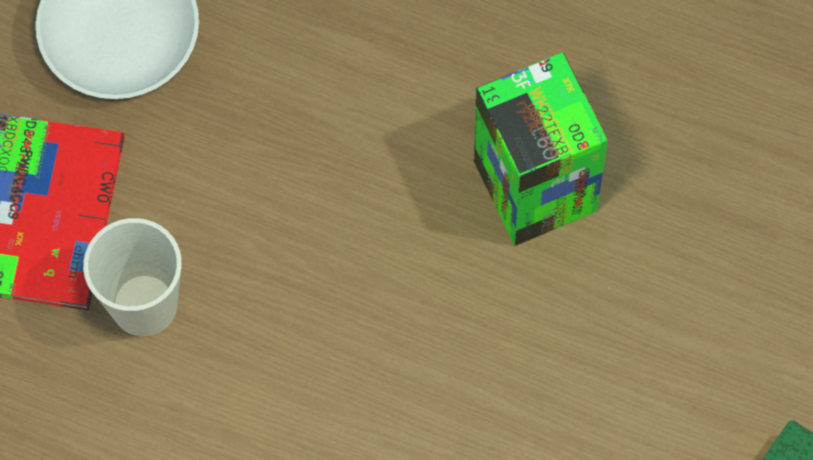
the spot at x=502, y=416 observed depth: 2.04 m
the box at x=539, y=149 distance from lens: 1.96 m
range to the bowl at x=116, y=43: 2.14 m
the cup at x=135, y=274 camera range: 2.07 m
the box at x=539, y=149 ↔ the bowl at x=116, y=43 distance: 0.35 m
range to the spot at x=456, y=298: 2.07 m
